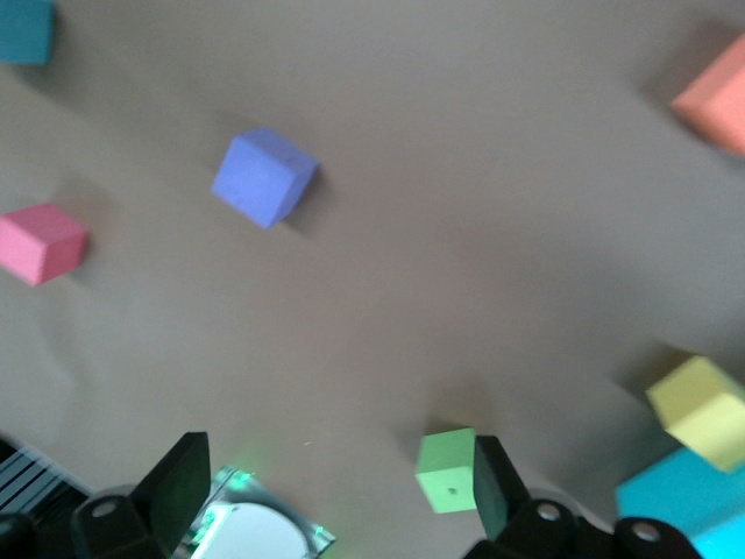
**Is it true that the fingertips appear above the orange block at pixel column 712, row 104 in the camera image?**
No.

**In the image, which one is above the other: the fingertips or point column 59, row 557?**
The fingertips appear above point column 59, row 557 in the image.

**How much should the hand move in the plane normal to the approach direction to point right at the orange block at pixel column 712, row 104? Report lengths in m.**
The gripper should go 0.237 m right and 0.161 m up.

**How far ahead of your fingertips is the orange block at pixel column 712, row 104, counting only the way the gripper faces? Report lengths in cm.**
15.1 cm ahead.

